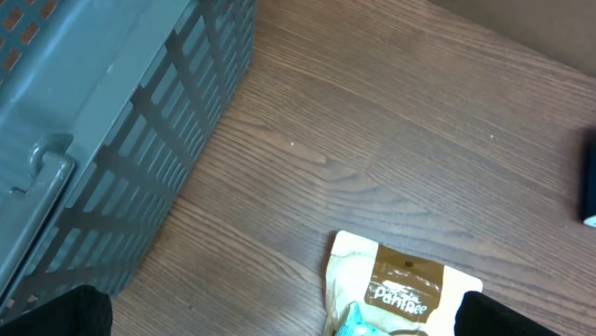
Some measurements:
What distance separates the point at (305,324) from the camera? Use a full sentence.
The z-distance from the camera to the point at (305,324) is 38.1 cm.
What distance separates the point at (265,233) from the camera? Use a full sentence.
The z-distance from the camera to the point at (265,233) is 40.1 cm.
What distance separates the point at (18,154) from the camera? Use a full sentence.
The z-distance from the camera to the point at (18,154) is 39.0 cm.
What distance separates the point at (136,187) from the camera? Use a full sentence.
The z-distance from the camera to the point at (136,187) is 26.3 cm.
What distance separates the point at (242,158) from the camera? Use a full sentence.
The z-distance from the camera to the point at (242,158) is 42.0 cm.
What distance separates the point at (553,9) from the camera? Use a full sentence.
The z-distance from the camera to the point at (553,9) is 43.0 cm.
